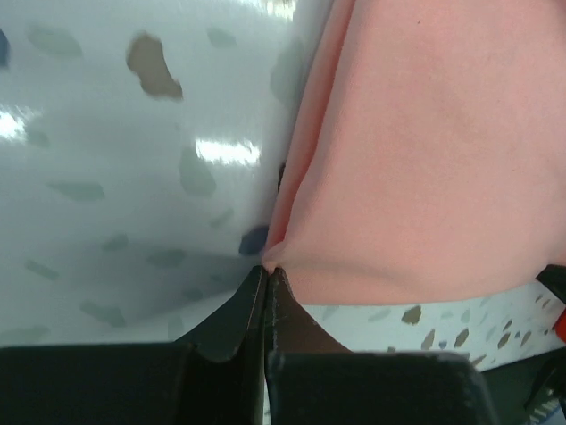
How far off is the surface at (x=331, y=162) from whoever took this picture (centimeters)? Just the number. 13.5
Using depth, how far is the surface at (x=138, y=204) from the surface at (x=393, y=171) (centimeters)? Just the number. 10.4
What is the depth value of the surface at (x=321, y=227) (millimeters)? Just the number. 144
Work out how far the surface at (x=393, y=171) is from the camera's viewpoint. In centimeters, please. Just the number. 15.1
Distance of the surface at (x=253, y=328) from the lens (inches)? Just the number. 3.3
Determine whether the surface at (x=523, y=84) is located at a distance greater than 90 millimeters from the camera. yes
